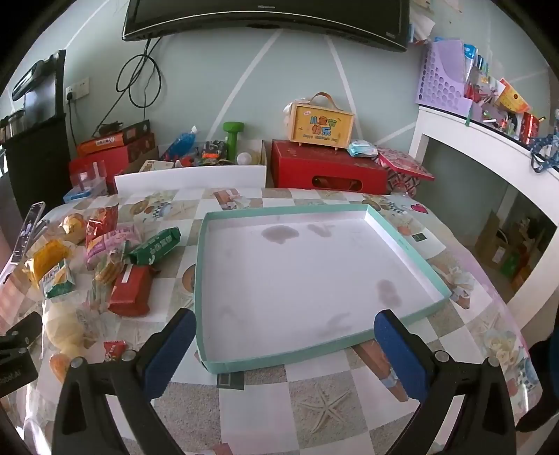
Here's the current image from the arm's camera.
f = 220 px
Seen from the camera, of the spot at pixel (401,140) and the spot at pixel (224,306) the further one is the spot at pixel (401,140).
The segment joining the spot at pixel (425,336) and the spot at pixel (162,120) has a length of 36.3 in.
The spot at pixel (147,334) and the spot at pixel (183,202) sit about 10.8 in from each other.
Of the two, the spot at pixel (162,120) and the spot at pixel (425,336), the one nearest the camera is the spot at pixel (425,336).
